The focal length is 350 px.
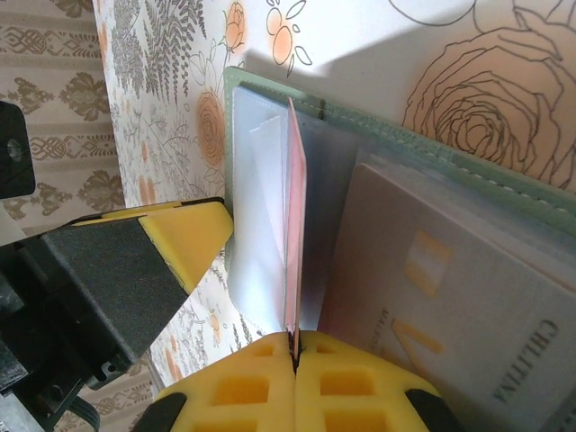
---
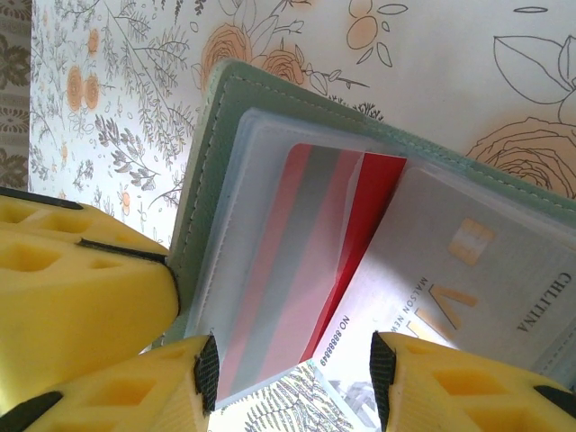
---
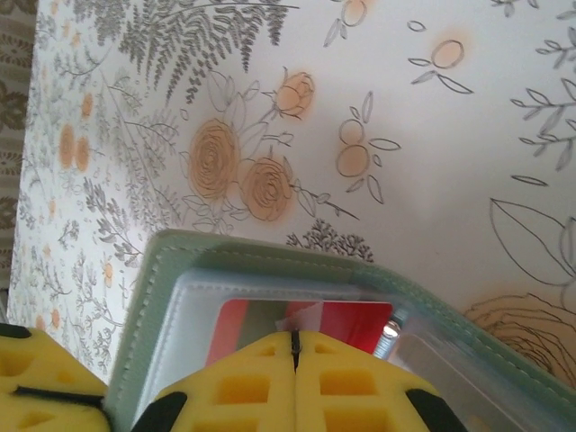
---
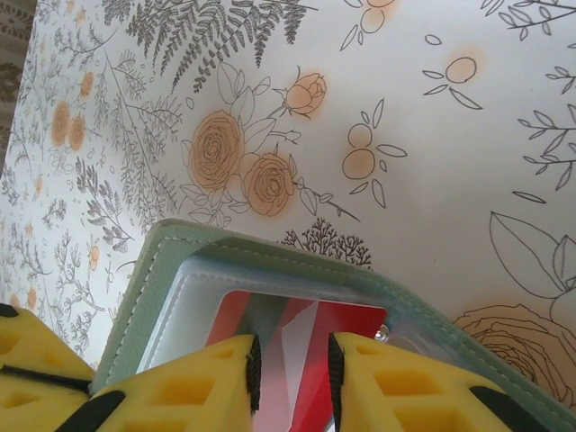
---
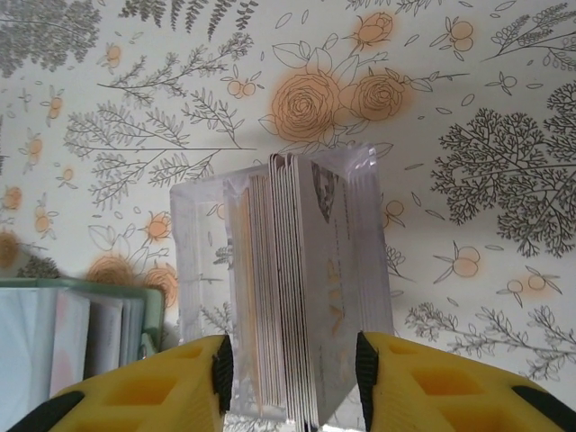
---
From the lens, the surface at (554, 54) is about 166 mm away.
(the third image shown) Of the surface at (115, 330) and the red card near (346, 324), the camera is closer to the red card near (346, 324).
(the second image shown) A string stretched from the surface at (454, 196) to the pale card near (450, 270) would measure 21 mm.
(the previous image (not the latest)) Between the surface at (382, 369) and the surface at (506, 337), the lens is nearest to the surface at (382, 369).
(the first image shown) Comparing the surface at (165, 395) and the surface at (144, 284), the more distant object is the surface at (144, 284).
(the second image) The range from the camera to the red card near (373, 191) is 111 mm.
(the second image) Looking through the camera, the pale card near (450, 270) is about 101 mm away.
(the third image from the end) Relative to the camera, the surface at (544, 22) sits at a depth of 86 mm.
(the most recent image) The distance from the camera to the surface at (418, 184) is 180 mm.
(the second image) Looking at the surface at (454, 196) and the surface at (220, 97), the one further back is the surface at (454, 196).
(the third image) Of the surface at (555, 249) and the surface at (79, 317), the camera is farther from the surface at (79, 317).
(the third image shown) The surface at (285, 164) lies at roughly 142 mm from the camera.
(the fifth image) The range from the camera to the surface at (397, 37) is 190 mm.
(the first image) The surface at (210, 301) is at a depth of 240 mm.
